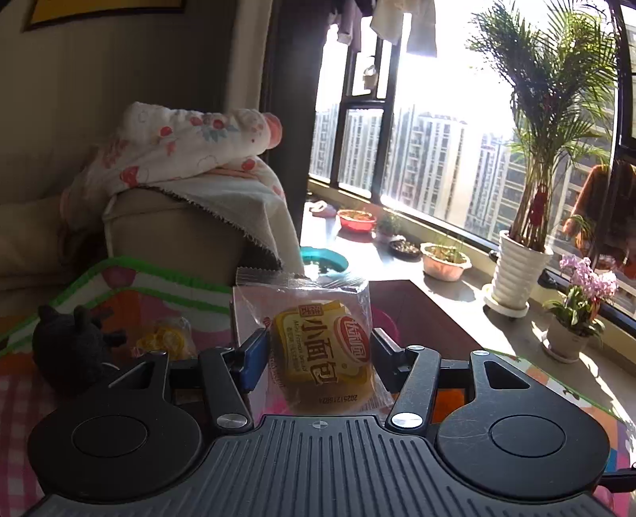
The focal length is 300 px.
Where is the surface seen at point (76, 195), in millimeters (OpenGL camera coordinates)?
(-381, 106, -344)

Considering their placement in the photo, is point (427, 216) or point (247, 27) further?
point (427, 216)

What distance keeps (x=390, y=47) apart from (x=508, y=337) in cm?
258.9

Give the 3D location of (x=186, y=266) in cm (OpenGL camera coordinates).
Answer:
(-17.2, -0.5, -36.1)

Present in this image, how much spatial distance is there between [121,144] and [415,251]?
78.39 inches

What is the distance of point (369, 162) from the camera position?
284.4cm

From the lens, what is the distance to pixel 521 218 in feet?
4.319

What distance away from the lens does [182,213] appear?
33.4cm

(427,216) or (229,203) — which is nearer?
(229,203)

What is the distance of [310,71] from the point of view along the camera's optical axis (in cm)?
86.3

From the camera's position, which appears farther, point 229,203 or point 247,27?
point 247,27

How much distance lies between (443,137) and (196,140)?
2282 mm

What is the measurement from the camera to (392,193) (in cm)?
270.8

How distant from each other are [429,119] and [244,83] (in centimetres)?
208.3

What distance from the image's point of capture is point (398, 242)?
7.163 feet

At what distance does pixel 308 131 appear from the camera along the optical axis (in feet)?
3.203

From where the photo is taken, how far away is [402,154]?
8.282 feet
